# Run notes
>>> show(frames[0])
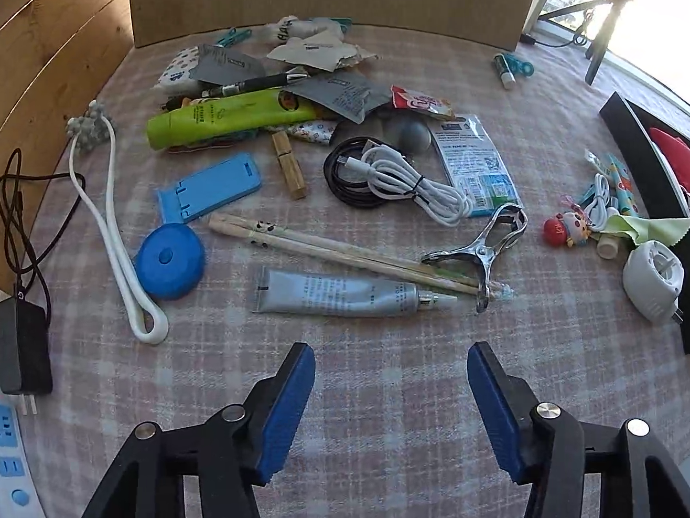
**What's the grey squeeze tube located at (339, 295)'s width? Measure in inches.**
0.9 inches.

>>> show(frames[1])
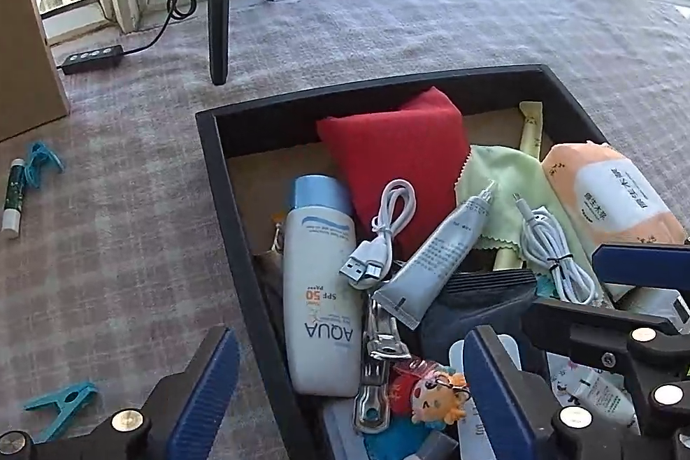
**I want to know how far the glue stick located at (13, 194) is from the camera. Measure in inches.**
10.2 inches.

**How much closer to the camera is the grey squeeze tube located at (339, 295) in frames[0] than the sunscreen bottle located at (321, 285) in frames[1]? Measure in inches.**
2.2 inches.

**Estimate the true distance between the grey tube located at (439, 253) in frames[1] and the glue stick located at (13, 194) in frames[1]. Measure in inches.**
12.4 inches.

